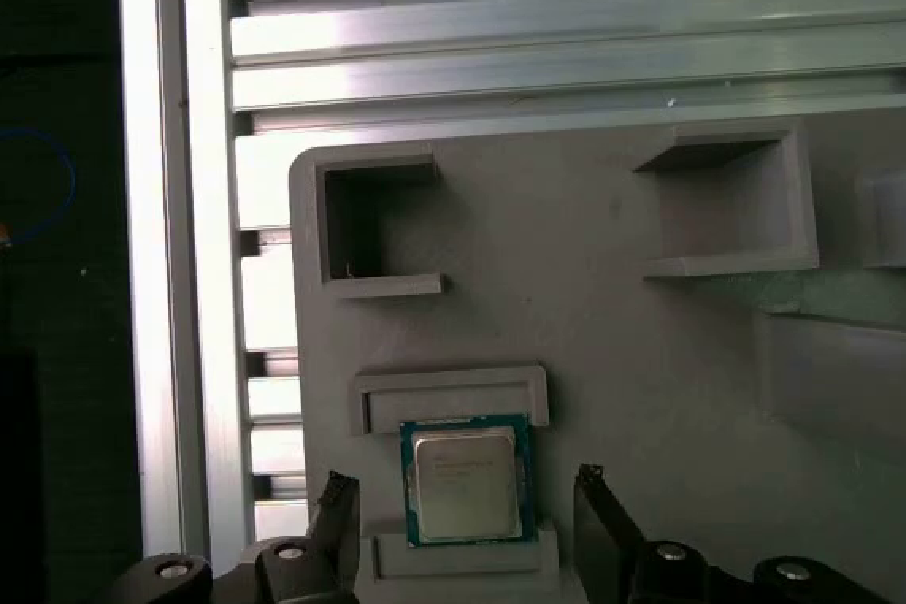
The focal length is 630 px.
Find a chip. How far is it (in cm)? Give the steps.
Position in the image: (465, 465)
Endpoints: (463, 419), (471, 542)
Size in pixels = sqrt((471 - 463)^2 + (542 - 419)^2) = 123 px
Actual size: about 3.5 cm
Distance = focal length * actual size / size in pixels = 630 * 3.5 / 123 = 17.9 cm
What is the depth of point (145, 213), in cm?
20.8
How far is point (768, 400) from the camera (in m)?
0.190
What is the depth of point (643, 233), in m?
0.194
